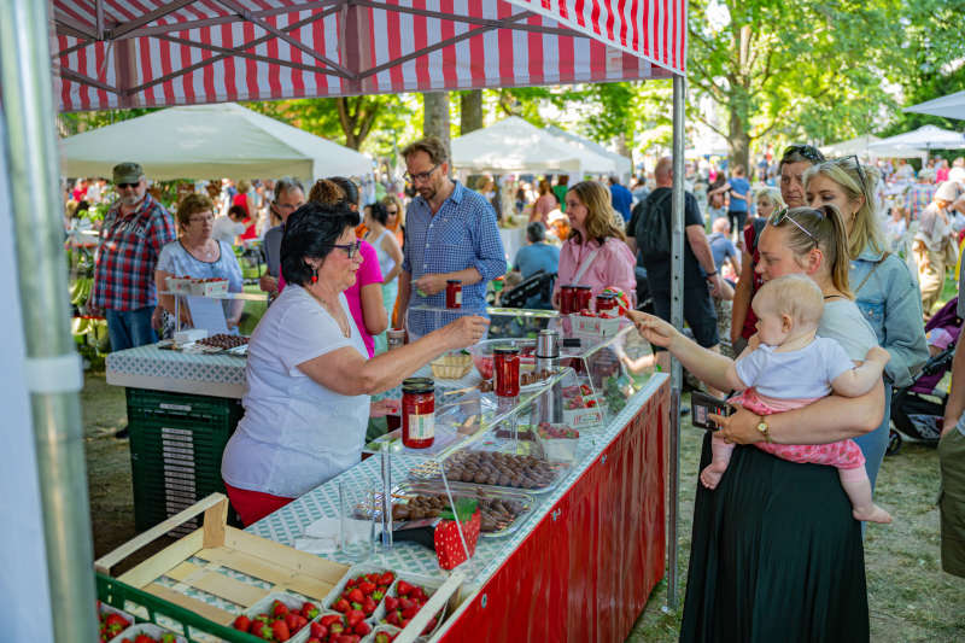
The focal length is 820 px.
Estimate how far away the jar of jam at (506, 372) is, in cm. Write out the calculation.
Endpoints: (506, 347), (506, 398)
Actual size ≈ 18.0 cm
Size in pixels = 398 - 347 = 51 px
Distance from the camera = focal length * actual size / size in pixels = 820 * 18.0 / 51 = 289.4 cm
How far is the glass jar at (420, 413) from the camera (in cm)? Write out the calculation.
Endpoints: (418, 377), (418, 449)
Actual size ≈ 20.0 cm
Size in pixels = 449 - 377 = 72 px
Distance from the camera = focal length * actual size / size in pixels = 820 * 20.0 / 72 = 227.8 cm
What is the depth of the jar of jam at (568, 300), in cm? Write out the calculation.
Endpoints: (567, 285), (567, 315)
Actual size ≈ 15.1 cm
Size in pixels = 315 - 285 = 30 px
Distance from the camera = focal length * actual size / size in pixels = 820 * 15.1 / 30 = 412.7 cm
